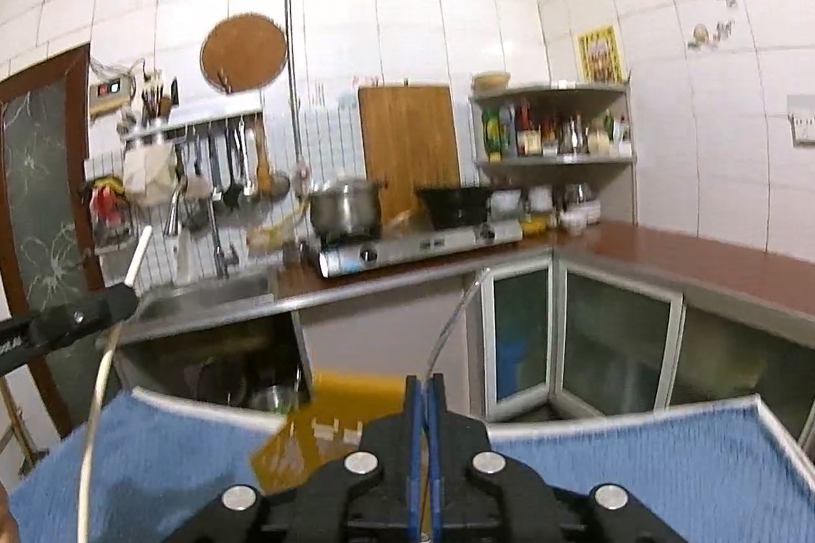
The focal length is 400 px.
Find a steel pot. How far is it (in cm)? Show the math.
Pixel: (347, 208)
Edges: (309, 216), (380, 204)
Apparent span = √((380 − 309)² + (216 − 204)²) = 72 px
True span ≈ 23.6 cm
Depth = focal length × true span / apparent span = 400 × 23.6 / 72 = 131.1 cm
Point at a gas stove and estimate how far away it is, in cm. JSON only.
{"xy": [420, 249], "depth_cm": 123.3}
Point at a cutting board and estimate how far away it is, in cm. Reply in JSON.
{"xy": [408, 137], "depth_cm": 162.5}
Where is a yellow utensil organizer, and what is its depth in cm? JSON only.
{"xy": [324, 426], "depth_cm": 31.5}
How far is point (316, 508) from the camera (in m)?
0.065
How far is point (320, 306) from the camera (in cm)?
112.3
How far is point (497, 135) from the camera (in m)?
1.725
